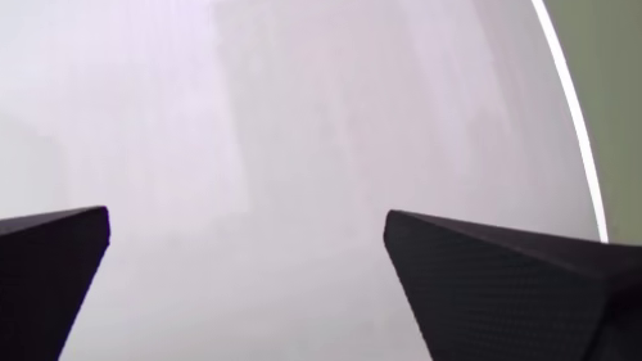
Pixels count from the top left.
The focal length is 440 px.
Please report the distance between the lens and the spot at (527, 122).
About 26.0 in from the camera.
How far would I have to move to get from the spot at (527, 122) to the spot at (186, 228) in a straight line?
It's about 21.6 in.
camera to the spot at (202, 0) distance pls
Estimated at 25.0 in.
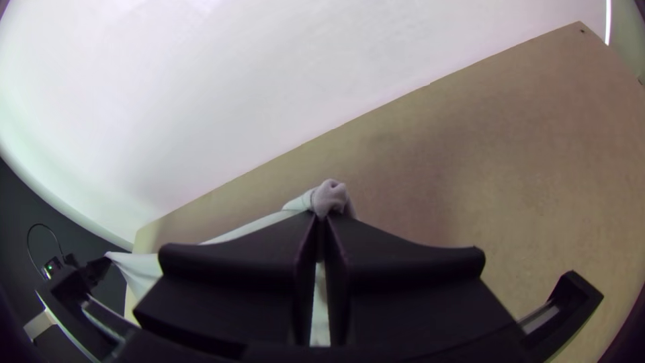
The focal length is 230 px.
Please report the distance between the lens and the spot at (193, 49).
About 7.7 in from the camera.
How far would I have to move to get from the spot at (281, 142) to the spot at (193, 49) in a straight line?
It's about 6.4 in.
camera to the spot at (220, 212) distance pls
Estimated at 12.0 in.
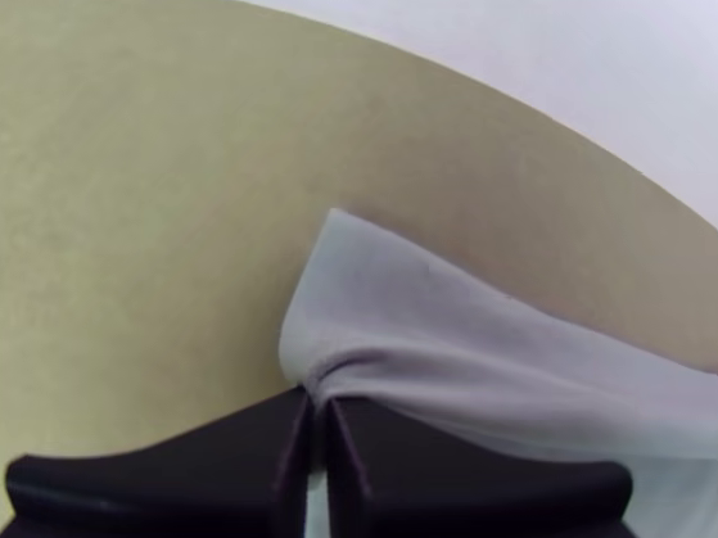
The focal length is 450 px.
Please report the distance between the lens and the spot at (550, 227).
About 9.3 in from the camera.
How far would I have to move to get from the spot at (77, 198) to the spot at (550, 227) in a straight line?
It's about 9.3 in.
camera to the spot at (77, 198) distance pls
Estimated at 5.8 in.
